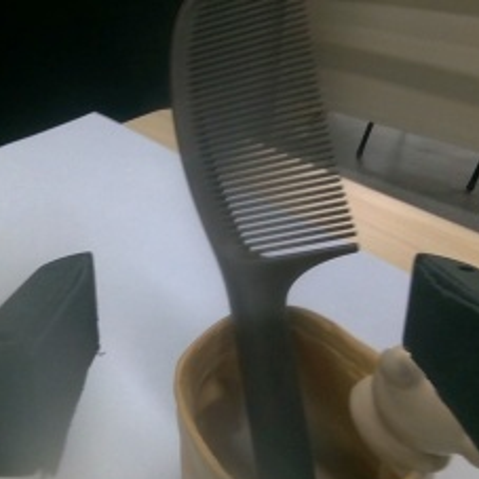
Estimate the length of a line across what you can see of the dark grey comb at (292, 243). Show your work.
True span: about 4.5 cm
Opposite edges: (218, 260), (354, 229)
Apparent span = sqrt((354 - 218)^2 + (260 - 229)^2) = 139 px
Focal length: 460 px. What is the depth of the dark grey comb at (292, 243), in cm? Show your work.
Distance from the camera = focal length * true span / apparent span = 460 * 4.5 / 139 = 14.9 cm
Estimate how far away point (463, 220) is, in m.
1.467
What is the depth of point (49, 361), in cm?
7.3
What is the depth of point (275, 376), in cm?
13.9
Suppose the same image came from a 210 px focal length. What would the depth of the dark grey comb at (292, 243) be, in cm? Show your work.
Distance from the camera = focal length * true span / apparent span = 210 * 4.5 / 139 = 6.8 cm
